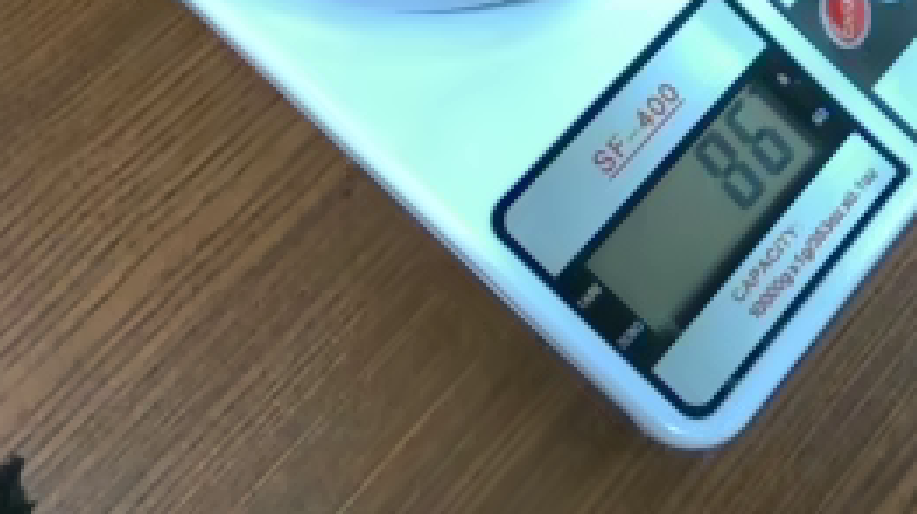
[request] For my lab report, what is the width of the display @ x=712, y=204? Roughly is fine.
[reply] 2 cm
[request] Please tell me the depth of the crisp scale @ x=666, y=89 as seen from the camera. Roughly is fine.
[reply] 22 cm
[request] What's the physical length of the display @ x=712, y=204? Roughly is fine.
[reply] 5 cm
